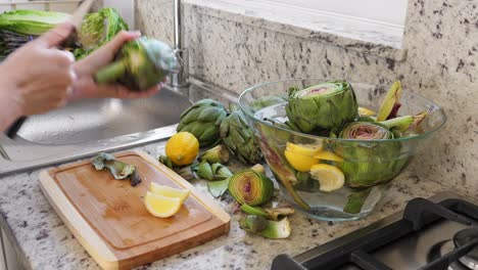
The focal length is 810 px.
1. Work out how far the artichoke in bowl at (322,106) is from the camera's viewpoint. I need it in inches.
It's about 41.9 inches away.
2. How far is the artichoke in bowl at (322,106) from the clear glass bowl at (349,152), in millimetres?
It comes to 75 millimetres.
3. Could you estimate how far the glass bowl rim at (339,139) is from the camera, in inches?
I'd estimate 40.3 inches.
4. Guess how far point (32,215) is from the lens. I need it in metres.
1.118 metres, roughly.
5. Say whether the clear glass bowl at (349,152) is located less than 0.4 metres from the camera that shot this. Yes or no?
No
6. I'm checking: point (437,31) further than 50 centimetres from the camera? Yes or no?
Yes
